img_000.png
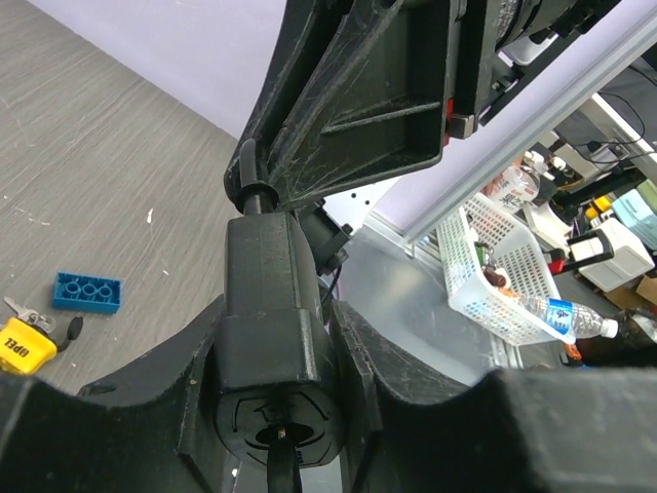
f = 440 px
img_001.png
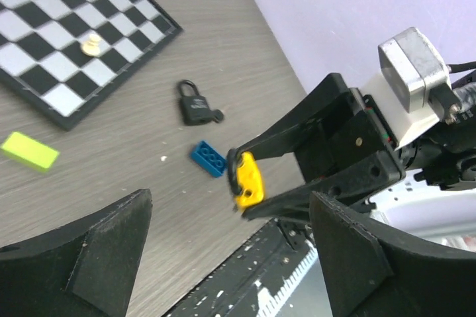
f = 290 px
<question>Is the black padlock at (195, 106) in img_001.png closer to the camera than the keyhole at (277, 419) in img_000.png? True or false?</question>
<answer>false</answer>
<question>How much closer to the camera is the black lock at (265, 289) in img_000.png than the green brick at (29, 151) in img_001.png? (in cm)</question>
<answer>22.3 centimetres</answer>
